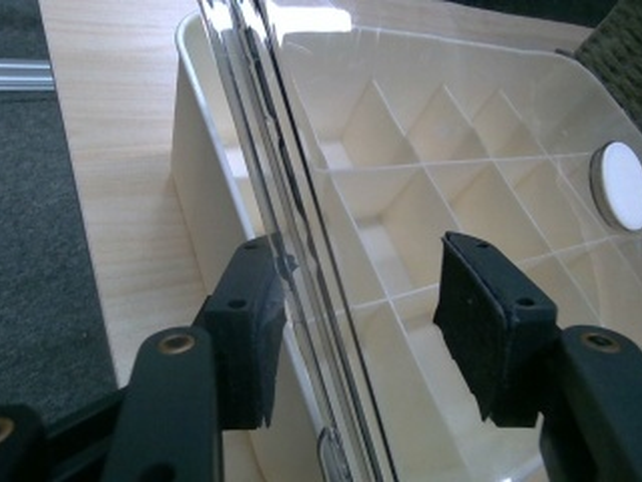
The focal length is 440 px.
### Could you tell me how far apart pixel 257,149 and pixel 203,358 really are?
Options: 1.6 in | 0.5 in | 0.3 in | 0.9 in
1.6 in

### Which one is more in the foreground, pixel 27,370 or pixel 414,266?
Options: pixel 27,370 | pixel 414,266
pixel 414,266

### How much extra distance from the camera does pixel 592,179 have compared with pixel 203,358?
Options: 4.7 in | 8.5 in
8.5 in

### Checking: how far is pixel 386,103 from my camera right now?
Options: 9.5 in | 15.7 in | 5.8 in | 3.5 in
9.5 in

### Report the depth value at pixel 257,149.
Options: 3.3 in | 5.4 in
3.3 in

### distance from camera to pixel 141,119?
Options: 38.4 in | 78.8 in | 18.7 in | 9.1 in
9.1 in

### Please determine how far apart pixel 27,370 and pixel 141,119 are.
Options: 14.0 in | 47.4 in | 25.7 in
25.7 in

